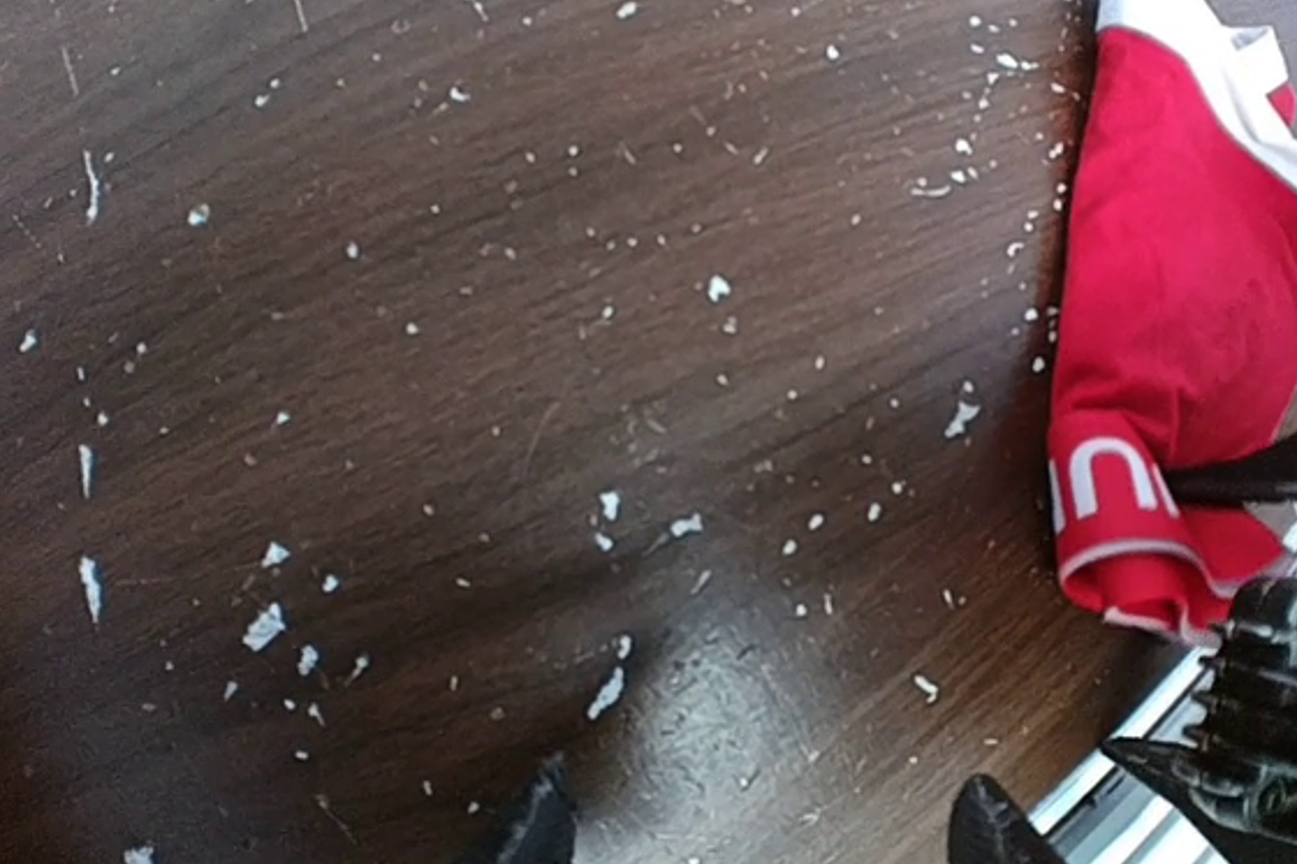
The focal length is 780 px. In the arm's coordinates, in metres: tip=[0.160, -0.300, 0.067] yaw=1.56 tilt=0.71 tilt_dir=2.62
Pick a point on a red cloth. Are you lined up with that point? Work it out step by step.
Red cloth: at (1193, 276)
Where the gripper would land if lowered vertically: (653, 722)
Error right in the picture ≈ 0.151 m
Error up in the picture ≈ 0.108 m
Picture right, in the arm's axes = (cos(yaw), sin(yaw)) = (cos(1.56), sin(1.56)) = (0.011, 1.000)
Picture up, in the arm's axes = (-sin(yaw), cos(yaw)) = (-1.000, 0.011)
Move = error right × picture right + error up × picture up = 0.151 × (0.011, 1.000) + 0.108 × (-1.000, 0.011) = (-0.106, 0.152) m
Goal = tip + move = (0.160, -0.300) + (-0.106, 0.152) = (0.054, -0.148) m
Length of the move = √((-0.106)² + 0.152²) = 0.185 m
Lined up (within 0.02 m)? 0.185 ≥ 0.02, so no
